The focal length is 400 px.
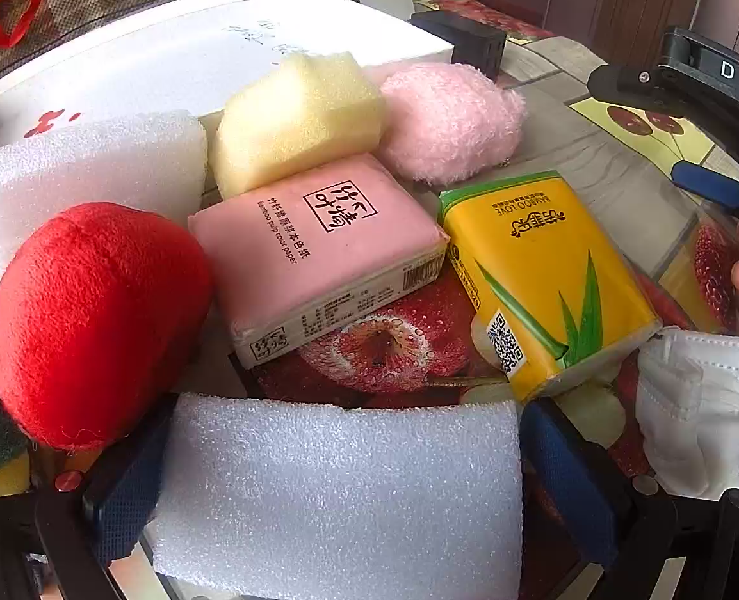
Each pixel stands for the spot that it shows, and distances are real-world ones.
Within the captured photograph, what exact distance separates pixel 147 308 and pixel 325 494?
0.189 feet

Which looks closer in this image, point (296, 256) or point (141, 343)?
point (141, 343)

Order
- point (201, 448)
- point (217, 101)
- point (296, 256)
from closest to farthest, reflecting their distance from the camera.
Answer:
point (201, 448) < point (296, 256) < point (217, 101)

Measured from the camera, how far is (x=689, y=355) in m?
0.090

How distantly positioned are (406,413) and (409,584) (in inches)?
1.70

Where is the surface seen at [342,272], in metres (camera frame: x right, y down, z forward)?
(-0.008, -0.008, 0.110)

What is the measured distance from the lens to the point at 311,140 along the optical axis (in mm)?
111

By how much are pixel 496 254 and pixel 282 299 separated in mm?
64

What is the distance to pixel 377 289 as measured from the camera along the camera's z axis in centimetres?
12.2

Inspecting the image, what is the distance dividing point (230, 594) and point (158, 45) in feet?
1.289

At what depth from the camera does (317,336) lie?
0.124 meters

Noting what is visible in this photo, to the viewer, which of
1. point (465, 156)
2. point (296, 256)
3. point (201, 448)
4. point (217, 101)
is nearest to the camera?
point (201, 448)

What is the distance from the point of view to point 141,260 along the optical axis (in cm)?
7.2

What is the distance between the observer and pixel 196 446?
0.090 m

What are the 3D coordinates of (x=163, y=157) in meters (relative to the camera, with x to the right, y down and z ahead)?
(-0.066, -0.046, 0.109)

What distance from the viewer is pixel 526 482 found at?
101 mm

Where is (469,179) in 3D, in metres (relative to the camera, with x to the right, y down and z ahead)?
(0.046, -0.055, 0.172)

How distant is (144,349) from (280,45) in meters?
0.282

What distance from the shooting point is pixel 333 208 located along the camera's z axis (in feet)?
0.392

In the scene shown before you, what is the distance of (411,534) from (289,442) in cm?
3.7

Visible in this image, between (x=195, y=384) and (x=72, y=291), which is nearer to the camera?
(x=72, y=291)

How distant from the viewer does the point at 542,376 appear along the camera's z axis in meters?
0.100

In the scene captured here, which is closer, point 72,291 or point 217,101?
point 72,291
